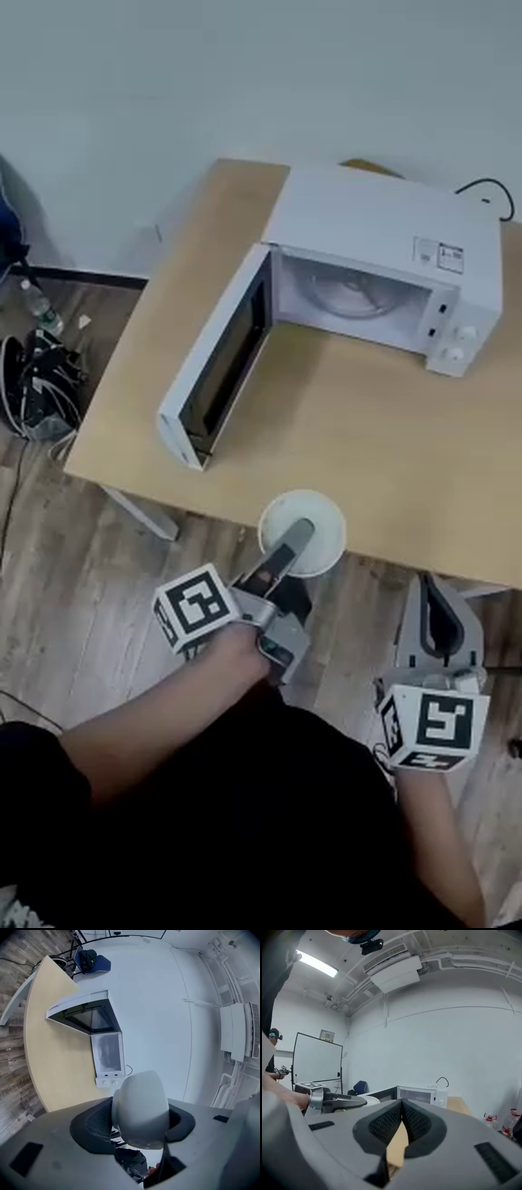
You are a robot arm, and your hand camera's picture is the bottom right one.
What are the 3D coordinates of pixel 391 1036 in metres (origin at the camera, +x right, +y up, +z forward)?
(-0.019, 0.432, 1.407)

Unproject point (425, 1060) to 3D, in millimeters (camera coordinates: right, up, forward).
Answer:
(477, -4, 1016)

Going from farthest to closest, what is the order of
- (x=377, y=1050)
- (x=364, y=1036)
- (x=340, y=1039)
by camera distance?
(x=340, y=1039) → (x=364, y=1036) → (x=377, y=1050)

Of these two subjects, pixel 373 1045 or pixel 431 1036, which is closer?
pixel 431 1036

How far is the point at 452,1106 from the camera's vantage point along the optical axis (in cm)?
53.3

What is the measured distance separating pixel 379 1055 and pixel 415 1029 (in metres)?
0.821

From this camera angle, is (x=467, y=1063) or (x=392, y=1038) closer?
(x=467, y=1063)

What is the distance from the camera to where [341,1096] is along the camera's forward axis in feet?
0.537

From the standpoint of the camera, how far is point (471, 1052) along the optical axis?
669mm

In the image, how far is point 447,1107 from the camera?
53.4 centimetres

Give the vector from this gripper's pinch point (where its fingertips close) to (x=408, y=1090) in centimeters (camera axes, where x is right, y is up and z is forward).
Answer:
(14.0, -23.3, 56.4)

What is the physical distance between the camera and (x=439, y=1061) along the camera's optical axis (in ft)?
2.971

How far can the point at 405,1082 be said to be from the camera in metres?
1.159

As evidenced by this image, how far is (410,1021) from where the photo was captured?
1.214 metres

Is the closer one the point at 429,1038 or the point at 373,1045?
the point at 429,1038

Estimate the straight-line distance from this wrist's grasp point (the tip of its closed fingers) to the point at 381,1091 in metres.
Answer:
0.439

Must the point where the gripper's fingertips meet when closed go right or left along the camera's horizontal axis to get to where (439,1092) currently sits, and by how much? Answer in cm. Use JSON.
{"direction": "right", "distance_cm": 30.5}

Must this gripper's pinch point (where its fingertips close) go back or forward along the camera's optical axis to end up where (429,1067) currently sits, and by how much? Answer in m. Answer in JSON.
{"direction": "forward", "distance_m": 0.867}

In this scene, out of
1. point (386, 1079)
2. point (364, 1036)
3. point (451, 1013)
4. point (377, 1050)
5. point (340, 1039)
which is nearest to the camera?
point (451, 1013)

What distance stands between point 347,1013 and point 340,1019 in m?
0.337

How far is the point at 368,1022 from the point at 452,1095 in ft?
7.668

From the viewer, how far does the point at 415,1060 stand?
110.1 cm

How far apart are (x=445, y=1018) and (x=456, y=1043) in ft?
1.381

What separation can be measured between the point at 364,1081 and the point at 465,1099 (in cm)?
188.1

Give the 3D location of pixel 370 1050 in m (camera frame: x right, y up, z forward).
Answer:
(-0.481, 0.207, 1.696)

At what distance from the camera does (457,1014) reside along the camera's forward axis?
30.79 inches

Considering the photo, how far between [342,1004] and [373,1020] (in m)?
1.341
